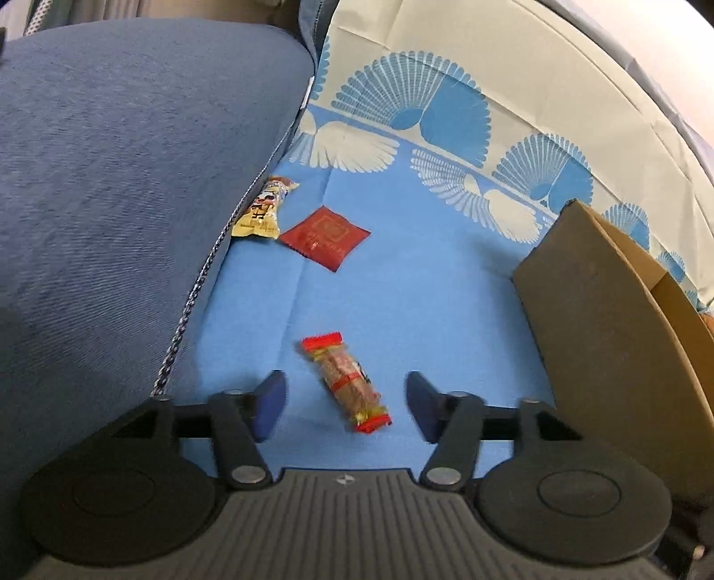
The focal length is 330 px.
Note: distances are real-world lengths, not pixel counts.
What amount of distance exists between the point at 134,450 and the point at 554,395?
325 mm

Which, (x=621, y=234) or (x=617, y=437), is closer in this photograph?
(x=617, y=437)

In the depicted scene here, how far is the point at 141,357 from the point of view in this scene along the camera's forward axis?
10.8 cm

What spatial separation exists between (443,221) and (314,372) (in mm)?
299

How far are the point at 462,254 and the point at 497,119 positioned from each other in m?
0.31

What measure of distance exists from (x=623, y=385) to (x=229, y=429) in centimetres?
27.3

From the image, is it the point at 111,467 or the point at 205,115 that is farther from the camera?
the point at 205,115

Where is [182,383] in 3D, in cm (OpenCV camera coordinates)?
(-8.5, 4.4, 15.1)

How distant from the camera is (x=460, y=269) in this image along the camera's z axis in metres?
0.35

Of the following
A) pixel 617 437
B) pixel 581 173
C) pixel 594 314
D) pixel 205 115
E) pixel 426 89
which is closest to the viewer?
pixel 205 115

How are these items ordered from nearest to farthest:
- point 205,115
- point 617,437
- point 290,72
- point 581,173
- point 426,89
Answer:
point 205,115, point 617,437, point 290,72, point 426,89, point 581,173

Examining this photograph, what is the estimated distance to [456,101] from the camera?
46.8 centimetres

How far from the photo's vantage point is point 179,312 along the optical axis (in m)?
0.15

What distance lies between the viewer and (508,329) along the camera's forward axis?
30.9 centimetres

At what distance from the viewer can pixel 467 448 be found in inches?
2.72

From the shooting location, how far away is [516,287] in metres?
0.37

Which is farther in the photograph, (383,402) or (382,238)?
(382,238)

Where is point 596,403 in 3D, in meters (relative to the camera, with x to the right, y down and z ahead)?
(0.208, 0.088, 0.210)

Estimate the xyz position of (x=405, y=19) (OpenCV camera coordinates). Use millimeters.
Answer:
(92, -446, 388)

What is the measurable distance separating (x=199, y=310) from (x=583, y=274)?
12.91 inches

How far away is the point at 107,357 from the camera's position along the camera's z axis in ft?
0.27

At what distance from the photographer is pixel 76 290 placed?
63 millimetres

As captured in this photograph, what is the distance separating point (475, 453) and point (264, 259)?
23.2 cm
